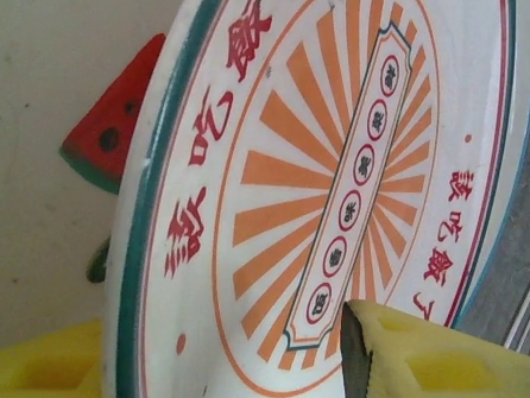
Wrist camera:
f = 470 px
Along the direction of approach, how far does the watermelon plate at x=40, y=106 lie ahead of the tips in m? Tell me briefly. Roughly 0.011 meters.
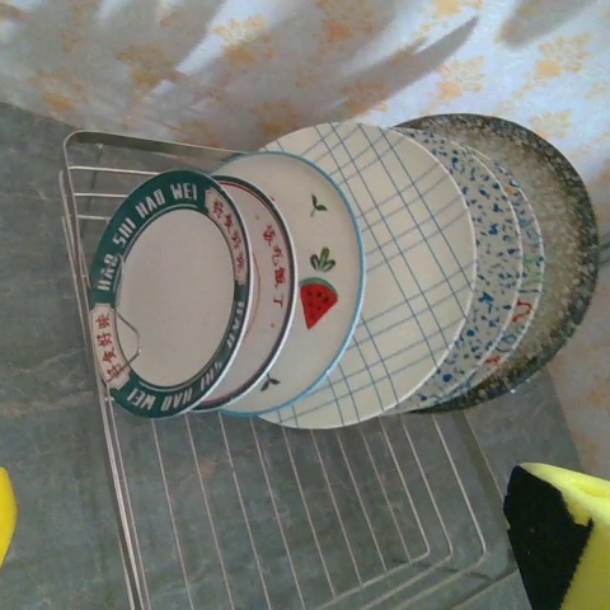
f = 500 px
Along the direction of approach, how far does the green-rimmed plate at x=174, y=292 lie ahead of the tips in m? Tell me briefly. Roughly 0.265 meters.
